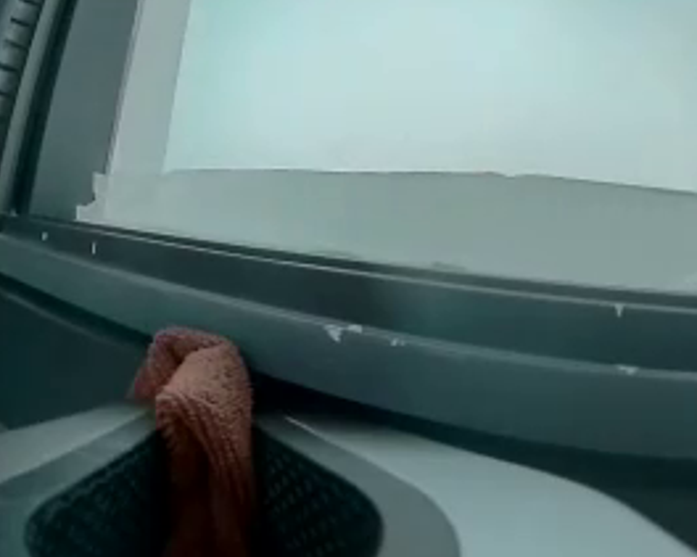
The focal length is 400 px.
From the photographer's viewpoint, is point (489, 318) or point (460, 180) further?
point (460, 180)

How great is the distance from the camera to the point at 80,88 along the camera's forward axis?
0.180 m

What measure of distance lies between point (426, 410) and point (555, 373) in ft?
0.082

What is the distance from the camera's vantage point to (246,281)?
0.371ft

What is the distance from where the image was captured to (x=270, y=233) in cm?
18.3

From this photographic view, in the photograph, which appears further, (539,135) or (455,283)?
(539,135)

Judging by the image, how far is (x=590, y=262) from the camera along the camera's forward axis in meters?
0.147

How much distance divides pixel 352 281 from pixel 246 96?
13.4cm

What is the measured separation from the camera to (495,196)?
0.515ft

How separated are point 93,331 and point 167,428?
0.209 ft

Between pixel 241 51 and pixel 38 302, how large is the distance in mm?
165

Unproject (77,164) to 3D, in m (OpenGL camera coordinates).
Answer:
(-0.156, 0.064, -0.191)

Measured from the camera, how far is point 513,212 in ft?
0.508

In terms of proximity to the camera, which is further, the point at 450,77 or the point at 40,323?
the point at 450,77

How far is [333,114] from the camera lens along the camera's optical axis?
0.175m

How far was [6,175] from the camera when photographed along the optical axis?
0.154 m

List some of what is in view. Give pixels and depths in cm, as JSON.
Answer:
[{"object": "bottom rail", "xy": [563, 336], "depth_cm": 9.2}]

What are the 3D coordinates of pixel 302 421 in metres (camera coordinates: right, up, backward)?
(-0.010, -0.035, -0.098)
